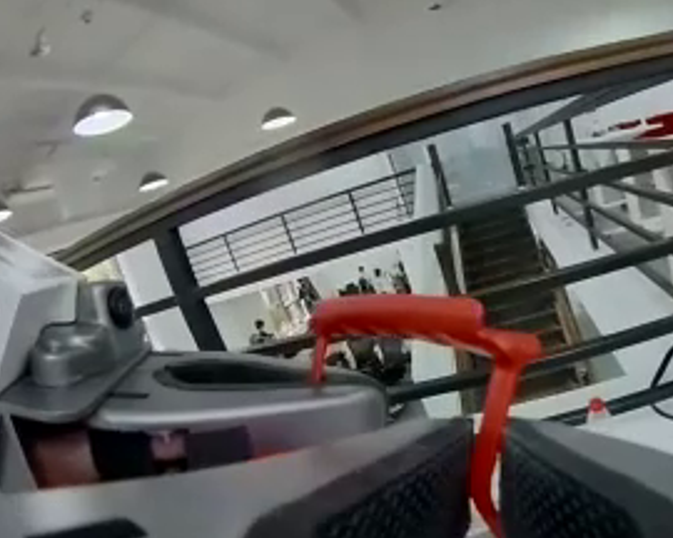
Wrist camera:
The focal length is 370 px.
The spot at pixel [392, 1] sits 5.1 m from the camera.
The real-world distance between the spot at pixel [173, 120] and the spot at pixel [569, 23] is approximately 7.5 m.
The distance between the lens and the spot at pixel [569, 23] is 4.6 m.
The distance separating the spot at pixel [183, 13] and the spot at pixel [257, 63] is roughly 2.2 m.
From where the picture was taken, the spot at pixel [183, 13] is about 4.3 m away.
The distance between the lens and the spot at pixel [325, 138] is 0.7 m.
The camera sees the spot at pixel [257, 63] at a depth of 6.4 m.
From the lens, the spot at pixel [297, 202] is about 7.6 m away.
